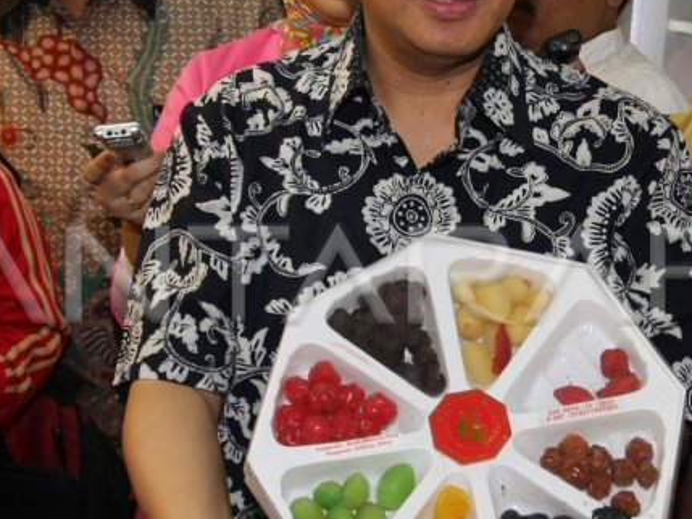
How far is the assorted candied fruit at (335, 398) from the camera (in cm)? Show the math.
Opposite edges: (271, 421), (397, 408)
Physical size ≈ 11.8 cm
Size in pixels = √((397 − 271)² + (421 − 408)²) = 127 px
Focal length ≈ 1450 px
Depth = focal length × physical size ÷ size in pixels = 1450 × 11.8 ÷ 127 = 134.7 cm
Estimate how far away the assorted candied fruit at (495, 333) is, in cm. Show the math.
Opposite edges: (483, 275), (483, 386)
Physical size ≈ 10.9 cm
Size in pixels = 386 − 275 = 111 px
Depth = focal length × physical size ÷ size in pixels = 1450 × 10.9 ÷ 111 = 142.4 cm
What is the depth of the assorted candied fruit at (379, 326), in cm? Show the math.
Opposite edges: (335, 306), (446, 385)
Physical size ≈ 13.2 cm
Size in pixels = √((446 − 335)² + (385 − 306)²) = 136 px
Depth = focal length × physical size ÷ size in pixels = 1450 × 13.2 ÷ 136 = 140.7 cm
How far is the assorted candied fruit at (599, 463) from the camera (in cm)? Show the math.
Opposite edges: (541, 464), (660, 470)
Physical size ≈ 11.2 cm
Size in pixels = √((660 − 541)² + (470 − 464)²) = 119 px
Depth = focal length × physical size ÷ size in pixels = 1450 × 11.2 ÷ 119 = 136.5 cm
